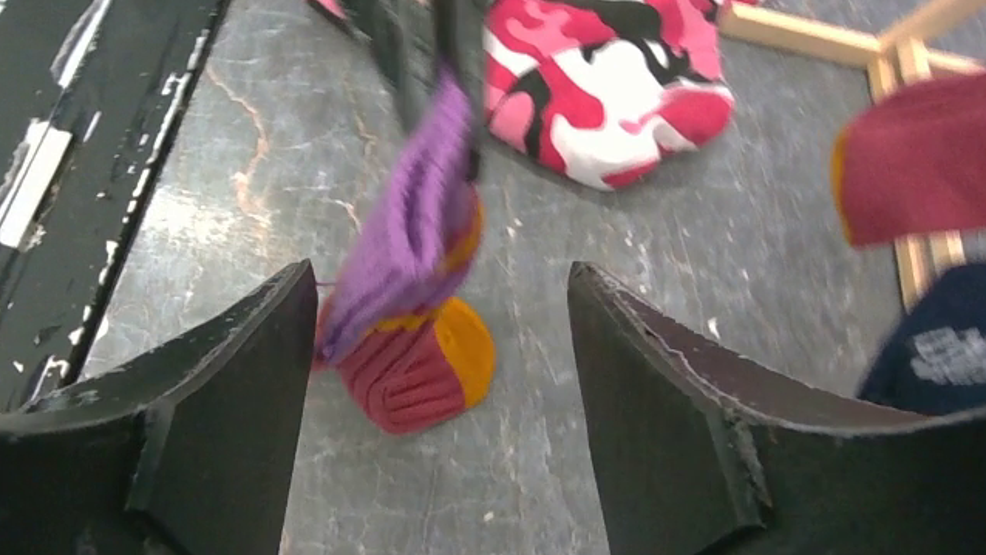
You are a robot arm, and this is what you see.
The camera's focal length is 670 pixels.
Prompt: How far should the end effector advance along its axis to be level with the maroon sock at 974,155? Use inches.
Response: Approx. 3.3 inches

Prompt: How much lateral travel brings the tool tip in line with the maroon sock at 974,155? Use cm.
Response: 19.3 centimeters right

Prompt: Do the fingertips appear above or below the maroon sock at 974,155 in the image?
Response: Below

